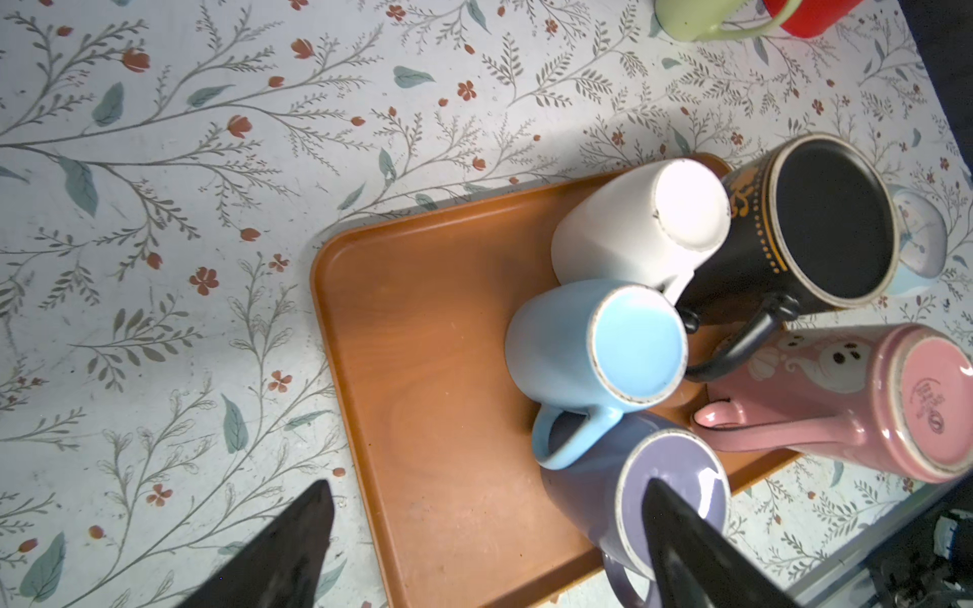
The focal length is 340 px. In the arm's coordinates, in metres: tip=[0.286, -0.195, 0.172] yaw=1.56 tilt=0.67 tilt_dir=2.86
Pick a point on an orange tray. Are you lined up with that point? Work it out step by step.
Orange tray: pixel (420, 283)
Where the gripper would land if lowered vertically: (438, 421)
Gap right in the picture ~ -0.015 m
Gap up in the picture ~ 0.092 m
Picture right, in the arm's axes = (cos(yaw), sin(yaw)) = (cos(1.56), sin(1.56)) = (0.011, 1.000)
Picture up, in the arm's axes = (-sin(yaw), cos(yaw)) = (-1.000, 0.011)
Move = gap right * picture right + gap up * picture up = -0.015 * (0.011, 1.000) + 0.092 * (-1.000, 0.011) = (-0.092, -0.014) m
New position = tip + move = (0.286, -0.195) + (-0.092, -0.014) = (0.194, -0.209) m
Distance to move = sqrt((-0.092)**2 + (-0.014)**2) = 0.093 m
Lined up (within 0.02 m)? 0.093 >= 0.02, so no
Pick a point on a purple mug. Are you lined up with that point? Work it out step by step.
Purple mug: pixel (596, 490)
Where the gripper would land if lowered vertically: (438, 421)
Gap right in the picture ~ 0.086 m
Gap up in the picture ~ -0.031 m
Picture right, in the arm's axes = (cos(yaw), sin(yaw)) = (cos(1.56), sin(1.56)) = (0.011, 1.000)
Picture up, in the arm's axes = (-sin(yaw), cos(yaw)) = (-1.000, 0.011)
Move = gap right * picture right + gap up * picture up = 0.086 * (0.011, 1.000) + (-0.031) * (-1.000, 0.011) = (0.032, 0.086) m
New position = tip + move = (0.286, -0.195) + (0.032, 0.086) = (0.318, -0.109) m
Distance to move = sqrt(0.032**2 + 0.086**2) = 0.092 m
Lined up (within 0.02 m)? 0.092 >= 0.02, so no
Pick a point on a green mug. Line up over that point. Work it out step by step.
Green mug: pixel (687, 22)
Where the gripper would land if lowered vertically: (438, 421)
Gap right in the picture ~ 0.227 m
Gap up in the picture ~ 0.337 m
Picture right, in the arm's axes = (cos(yaw), sin(yaw)) = (cos(1.56), sin(1.56)) = (0.011, 1.000)
Picture up, in the arm's axes = (-sin(yaw), cos(yaw)) = (-1.000, 0.011)
Move = gap right * picture right + gap up * picture up = 0.227 * (0.011, 1.000) + 0.337 * (-1.000, 0.011) = (-0.335, 0.231) m
New position = tip + move = (0.286, -0.195) + (-0.335, 0.231) = (-0.049, 0.036) m
Distance to move = sqrt((-0.335)**2 + 0.231**2) = 0.407 m
Already lined up (within 0.02 m)? 0.407 >= 0.02, so no
